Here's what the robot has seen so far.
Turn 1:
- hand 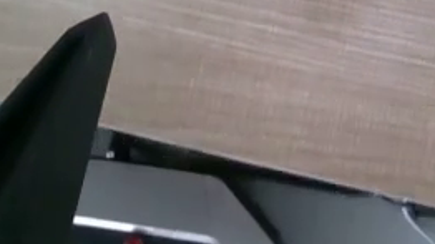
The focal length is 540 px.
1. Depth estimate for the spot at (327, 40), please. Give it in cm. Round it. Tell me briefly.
Looks like 31 centimeters.
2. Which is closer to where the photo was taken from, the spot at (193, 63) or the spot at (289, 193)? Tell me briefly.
The nearer one is the spot at (193, 63).
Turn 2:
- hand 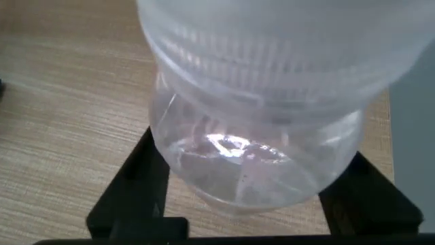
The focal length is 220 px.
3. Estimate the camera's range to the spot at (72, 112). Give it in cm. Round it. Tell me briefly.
I'd estimate 24 centimeters.
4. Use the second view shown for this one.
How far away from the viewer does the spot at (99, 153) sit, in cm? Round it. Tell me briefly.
22 centimeters from the camera.
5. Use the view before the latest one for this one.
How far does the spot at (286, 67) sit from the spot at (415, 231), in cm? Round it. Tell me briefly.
76 centimeters or so.
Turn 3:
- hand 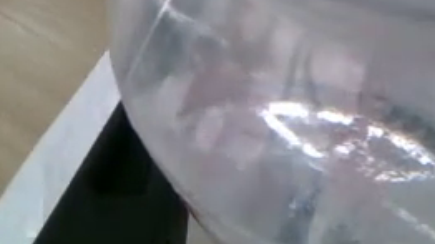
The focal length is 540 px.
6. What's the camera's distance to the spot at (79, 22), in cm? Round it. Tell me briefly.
44 centimeters or so.
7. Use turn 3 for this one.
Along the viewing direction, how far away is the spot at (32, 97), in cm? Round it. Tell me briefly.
It's roughly 41 centimeters from the lens.
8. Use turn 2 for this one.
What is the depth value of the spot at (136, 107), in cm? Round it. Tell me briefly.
24 centimeters or so.
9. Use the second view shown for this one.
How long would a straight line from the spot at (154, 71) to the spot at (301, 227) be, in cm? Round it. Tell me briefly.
The distance is about 22 centimeters.
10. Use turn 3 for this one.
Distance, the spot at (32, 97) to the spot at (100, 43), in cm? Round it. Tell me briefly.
Roughly 6 centimeters in a straight line.
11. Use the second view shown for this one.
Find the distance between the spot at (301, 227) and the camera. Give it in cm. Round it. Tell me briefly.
About 19 centimeters.
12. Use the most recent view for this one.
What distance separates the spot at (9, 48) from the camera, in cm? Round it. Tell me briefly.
Looks like 44 centimeters.
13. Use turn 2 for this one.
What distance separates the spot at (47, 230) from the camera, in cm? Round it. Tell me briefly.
20 centimeters from the camera.
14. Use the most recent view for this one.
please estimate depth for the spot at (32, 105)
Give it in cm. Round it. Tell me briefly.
41 centimeters from the camera.
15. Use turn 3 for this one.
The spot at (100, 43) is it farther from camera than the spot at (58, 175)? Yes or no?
yes
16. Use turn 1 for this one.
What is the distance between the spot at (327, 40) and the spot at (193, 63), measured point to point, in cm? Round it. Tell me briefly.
Roughly 8 centimeters in a straight line.
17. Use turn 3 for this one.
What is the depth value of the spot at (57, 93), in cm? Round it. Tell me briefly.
The depth is 41 centimeters.
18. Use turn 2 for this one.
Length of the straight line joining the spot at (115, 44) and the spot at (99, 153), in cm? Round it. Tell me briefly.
Roughly 14 centimeters.
